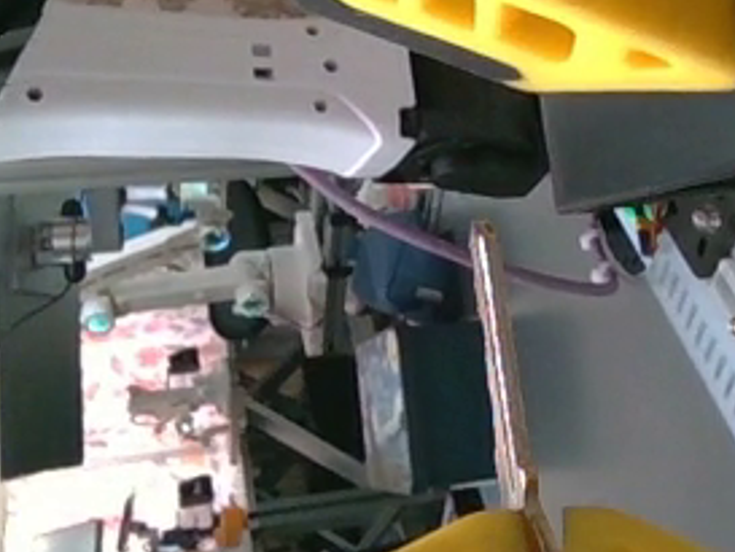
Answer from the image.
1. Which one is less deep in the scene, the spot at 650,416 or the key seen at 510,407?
The key seen at 510,407
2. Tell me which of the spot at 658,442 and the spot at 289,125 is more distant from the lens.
The spot at 658,442
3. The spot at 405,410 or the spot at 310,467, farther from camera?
The spot at 310,467
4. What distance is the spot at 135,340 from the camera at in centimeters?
395.1 centimetres
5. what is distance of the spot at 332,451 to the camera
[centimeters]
386.7 centimetres
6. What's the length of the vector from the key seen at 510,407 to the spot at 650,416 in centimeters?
51.5 centimetres
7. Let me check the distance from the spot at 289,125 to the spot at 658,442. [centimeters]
27.6 centimetres
